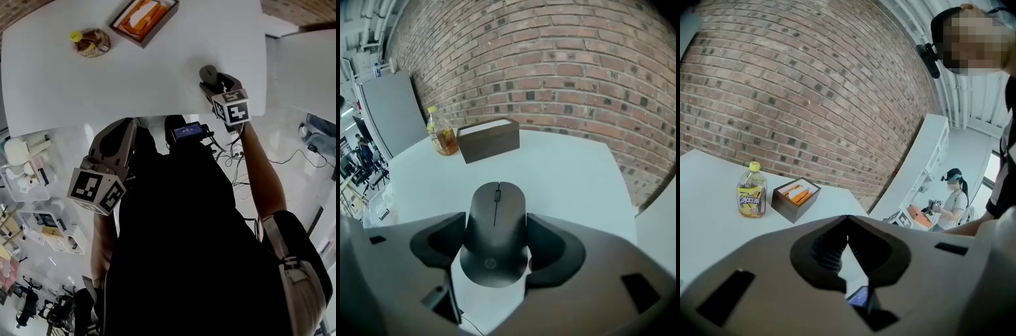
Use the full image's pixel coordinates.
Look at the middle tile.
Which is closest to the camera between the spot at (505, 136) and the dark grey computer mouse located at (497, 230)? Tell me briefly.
Looks like the dark grey computer mouse located at (497, 230).

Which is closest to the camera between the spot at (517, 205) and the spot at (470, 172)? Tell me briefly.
Looks like the spot at (517, 205).

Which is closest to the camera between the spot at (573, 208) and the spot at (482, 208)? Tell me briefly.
Looks like the spot at (482, 208).

